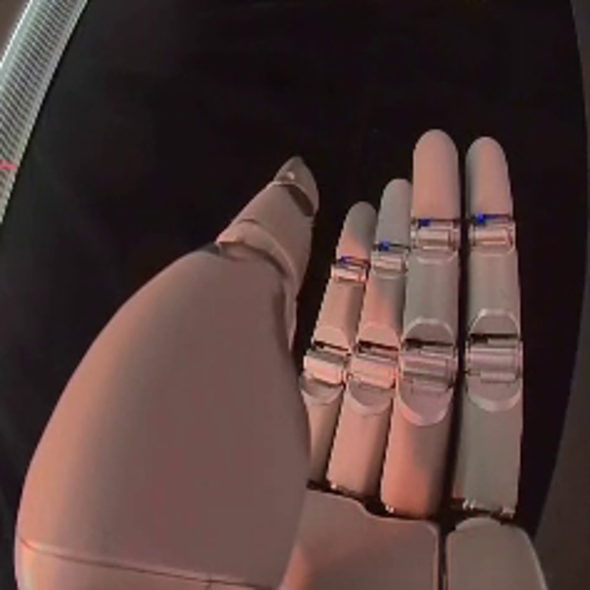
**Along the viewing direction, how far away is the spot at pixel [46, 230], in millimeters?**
About 740 mm.

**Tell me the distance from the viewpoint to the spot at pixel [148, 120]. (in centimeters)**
About 69.3 cm.

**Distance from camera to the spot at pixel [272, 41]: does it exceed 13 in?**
Yes.

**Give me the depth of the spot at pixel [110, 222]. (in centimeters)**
About 67.2 cm.

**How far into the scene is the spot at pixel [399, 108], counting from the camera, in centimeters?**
About 53.5 cm.

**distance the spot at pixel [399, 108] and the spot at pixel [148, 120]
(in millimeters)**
About 547 mm.

